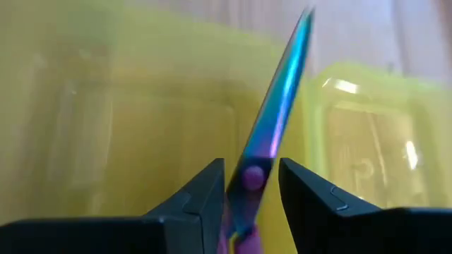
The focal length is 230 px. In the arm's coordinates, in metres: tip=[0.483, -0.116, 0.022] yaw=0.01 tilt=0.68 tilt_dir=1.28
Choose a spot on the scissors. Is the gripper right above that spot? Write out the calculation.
Scissors: at (272, 134)
Where the gripper would land: (252, 166)
Gap right in the image ≈ 0.005 m
Gap up in the image ≈ 0.013 m
Image right, in the arm's axes = (cos(yaw), sin(yaw)) = (cos(0.01), sin(0.01)) = (1.000, 0.010)
Image up, in the arm's axes = (-sin(yaw), cos(yaw)) = (-0.010, 1.000)
Move = gap right × image right + gap up × image up = 0.005 × (1.000, 0.010) + 0.013 × (-0.010, 1.000) = (0.005, 0.013) m
Goal = tip + move = (0.483, -0.116) + (0.005, 0.013) = (0.488, -0.103) m
Length of the move = √(0.005² + 0.013²) = 0.014 m
Lined up (within 0.02 m)? 0.014 < 0.02, so yes
